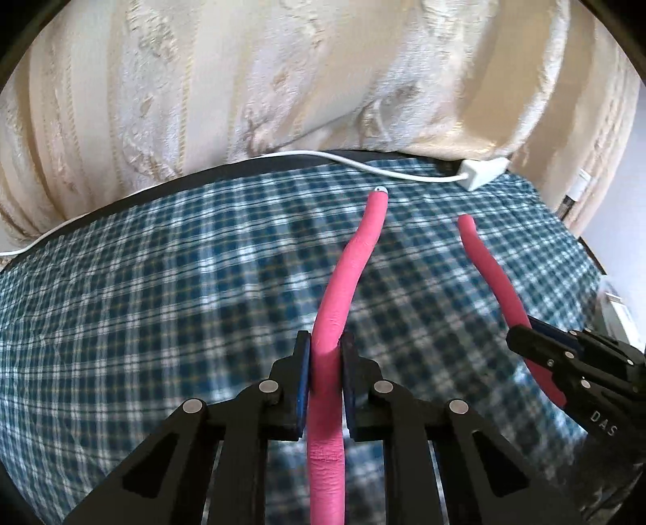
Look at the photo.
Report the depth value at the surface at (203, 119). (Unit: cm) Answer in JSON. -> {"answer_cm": 23.8}
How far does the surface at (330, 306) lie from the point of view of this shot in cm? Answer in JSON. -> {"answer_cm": 12.1}
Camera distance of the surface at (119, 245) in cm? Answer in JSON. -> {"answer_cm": 21.3}
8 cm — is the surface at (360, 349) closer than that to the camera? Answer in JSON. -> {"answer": false}
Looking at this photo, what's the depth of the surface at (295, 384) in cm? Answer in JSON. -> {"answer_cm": 8.1}
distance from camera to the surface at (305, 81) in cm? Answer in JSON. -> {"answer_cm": 23.5}
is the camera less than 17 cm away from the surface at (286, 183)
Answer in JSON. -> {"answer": false}
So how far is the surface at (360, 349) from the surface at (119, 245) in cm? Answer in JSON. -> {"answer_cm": 28.0}
